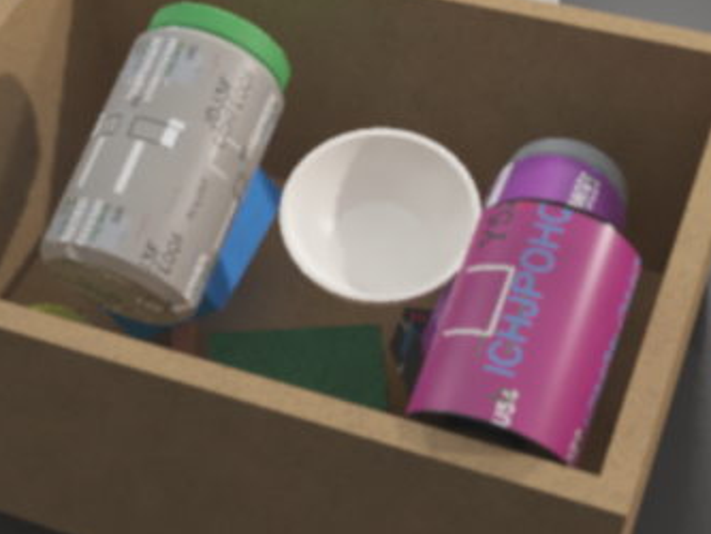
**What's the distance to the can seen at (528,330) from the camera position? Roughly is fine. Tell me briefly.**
About 24 in.

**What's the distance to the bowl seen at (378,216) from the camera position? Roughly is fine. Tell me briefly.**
About 30 in.

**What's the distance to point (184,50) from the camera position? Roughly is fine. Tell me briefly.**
About 29 in.

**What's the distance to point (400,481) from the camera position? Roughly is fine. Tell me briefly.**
About 24 in.

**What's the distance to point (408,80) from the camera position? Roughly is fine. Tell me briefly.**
About 33 in.

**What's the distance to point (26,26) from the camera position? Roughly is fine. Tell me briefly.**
About 32 in.

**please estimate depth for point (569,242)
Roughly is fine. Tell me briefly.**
Approximately 25 in.

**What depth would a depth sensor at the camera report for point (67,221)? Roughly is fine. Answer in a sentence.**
Its depth is about 28 in.

